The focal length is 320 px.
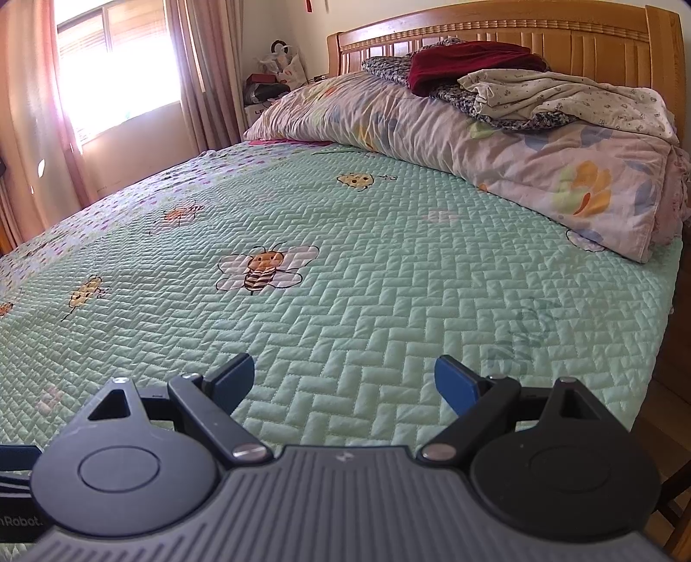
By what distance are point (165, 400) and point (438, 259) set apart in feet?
1.073

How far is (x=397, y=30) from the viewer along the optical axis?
1134 mm

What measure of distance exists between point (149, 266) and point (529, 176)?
630 millimetres

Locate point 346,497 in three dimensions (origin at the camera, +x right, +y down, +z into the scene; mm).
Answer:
(0, 37, 46)

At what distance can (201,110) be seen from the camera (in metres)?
1.988

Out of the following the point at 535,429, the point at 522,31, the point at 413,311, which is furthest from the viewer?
the point at 522,31

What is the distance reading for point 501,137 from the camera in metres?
0.473

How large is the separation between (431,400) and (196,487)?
0.201m

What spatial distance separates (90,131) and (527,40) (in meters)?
2.686

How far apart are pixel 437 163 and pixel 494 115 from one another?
0.176 meters

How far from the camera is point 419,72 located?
0.565m

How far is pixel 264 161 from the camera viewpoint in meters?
1.010

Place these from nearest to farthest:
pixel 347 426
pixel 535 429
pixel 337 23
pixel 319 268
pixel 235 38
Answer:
pixel 535 429 → pixel 347 426 → pixel 319 268 → pixel 337 23 → pixel 235 38

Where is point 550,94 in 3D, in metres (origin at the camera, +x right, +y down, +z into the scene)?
(0.360, -0.329, 0.413)

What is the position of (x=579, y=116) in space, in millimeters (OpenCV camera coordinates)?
(378, -267, 369)

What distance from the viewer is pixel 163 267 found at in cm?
45.2

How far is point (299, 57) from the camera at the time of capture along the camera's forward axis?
2.028m

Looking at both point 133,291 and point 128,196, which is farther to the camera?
point 128,196

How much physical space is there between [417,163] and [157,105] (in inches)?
89.14

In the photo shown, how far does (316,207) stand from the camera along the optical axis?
0.535m

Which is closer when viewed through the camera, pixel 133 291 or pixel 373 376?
pixel 373 376

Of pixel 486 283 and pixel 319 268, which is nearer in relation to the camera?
pixel 486 283

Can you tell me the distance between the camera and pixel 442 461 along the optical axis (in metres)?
0.055
